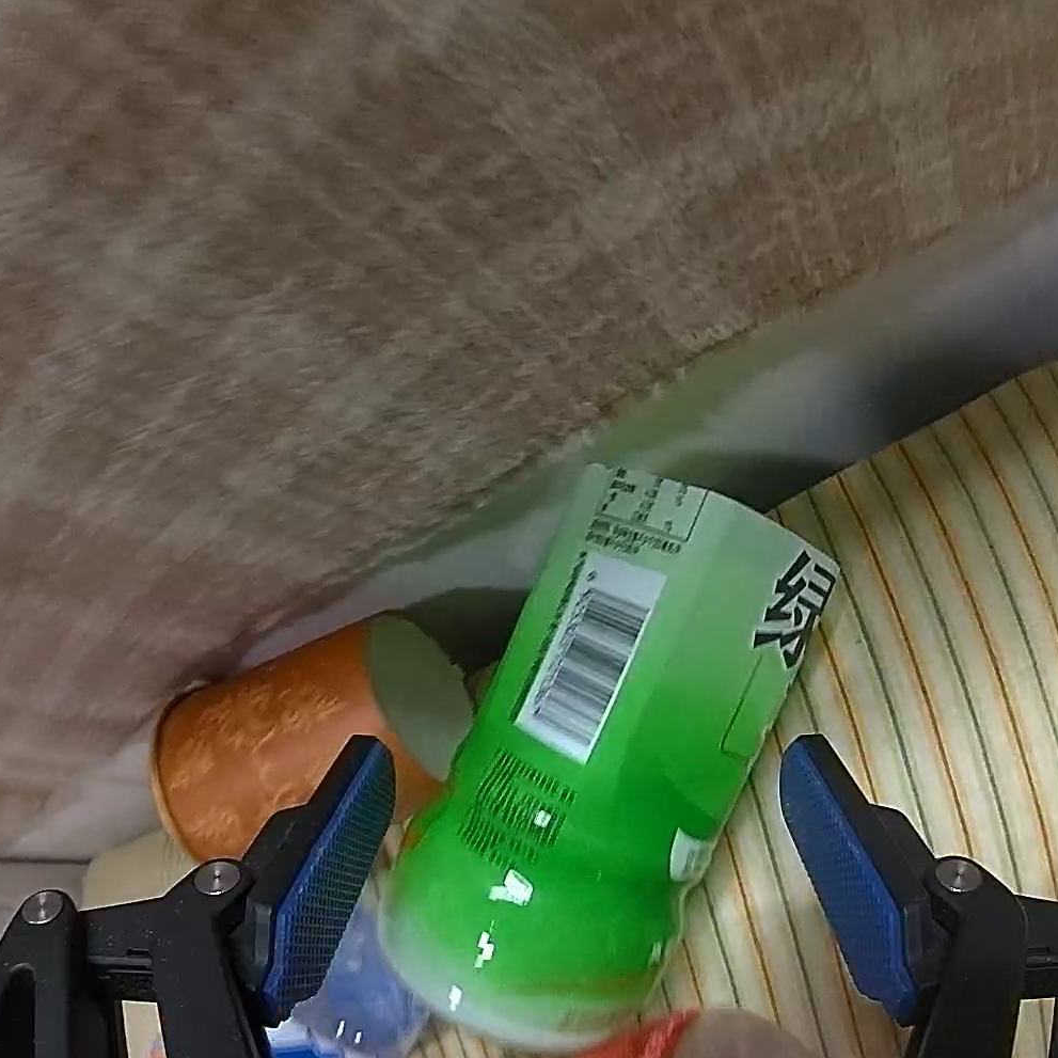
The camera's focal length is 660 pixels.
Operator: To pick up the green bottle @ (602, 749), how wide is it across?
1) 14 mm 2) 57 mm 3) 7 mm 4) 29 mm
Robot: 2)
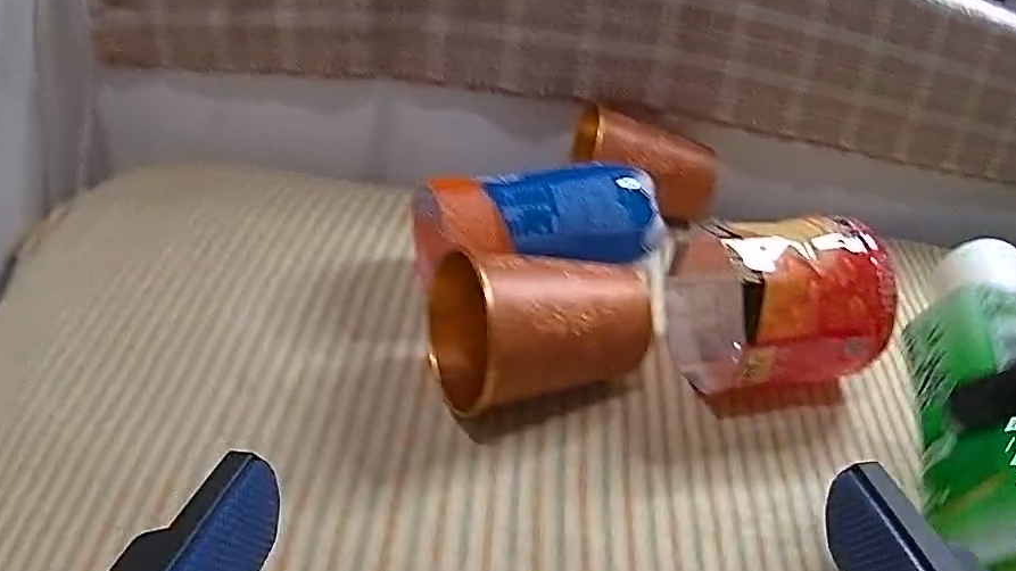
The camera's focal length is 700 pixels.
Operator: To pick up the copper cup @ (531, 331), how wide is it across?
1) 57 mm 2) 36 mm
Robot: 1)
